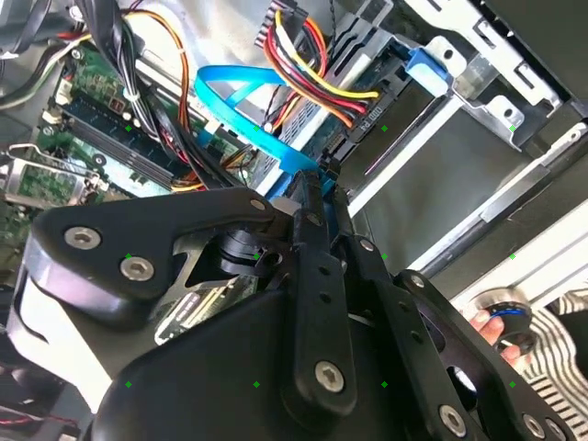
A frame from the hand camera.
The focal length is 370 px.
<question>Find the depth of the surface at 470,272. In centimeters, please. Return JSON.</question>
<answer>{"value_cm": 16.9}</answer>
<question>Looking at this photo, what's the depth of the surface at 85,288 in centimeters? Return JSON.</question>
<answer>{"value_cm": 6.4}</answer>
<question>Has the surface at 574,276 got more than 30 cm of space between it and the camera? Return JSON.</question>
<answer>{"value": true}</answer>
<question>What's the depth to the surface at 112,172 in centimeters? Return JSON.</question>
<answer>{"value_cm": 31.8}</answer>
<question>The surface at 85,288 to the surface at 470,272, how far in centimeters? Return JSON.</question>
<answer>{"value_cm": 16.0}</answer>
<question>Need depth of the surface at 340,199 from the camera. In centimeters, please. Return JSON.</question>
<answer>{"value_cm": 15.0}</answer>
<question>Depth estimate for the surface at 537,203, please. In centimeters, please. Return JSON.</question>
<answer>{"value_cm": 14.8}</answer>
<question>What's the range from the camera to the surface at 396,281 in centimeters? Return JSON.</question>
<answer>{"value_cm": 11.6}</answer>
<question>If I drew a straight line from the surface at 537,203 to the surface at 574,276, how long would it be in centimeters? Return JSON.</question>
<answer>{"value_cm": 33.9}</answer>
